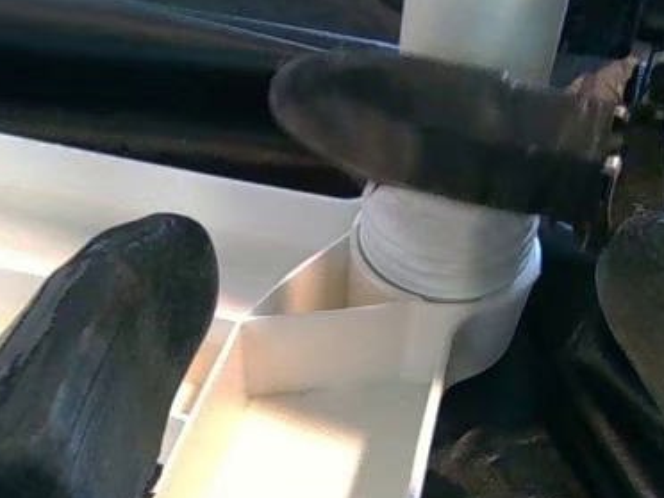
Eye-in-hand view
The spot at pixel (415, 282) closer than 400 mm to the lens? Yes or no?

yes

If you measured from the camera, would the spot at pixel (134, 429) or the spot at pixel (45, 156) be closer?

the spot at pixel (134, 429)

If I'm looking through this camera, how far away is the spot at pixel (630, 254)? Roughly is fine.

92 mm

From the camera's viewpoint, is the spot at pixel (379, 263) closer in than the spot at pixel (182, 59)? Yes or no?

yes

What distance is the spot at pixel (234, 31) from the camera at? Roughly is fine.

256 mm

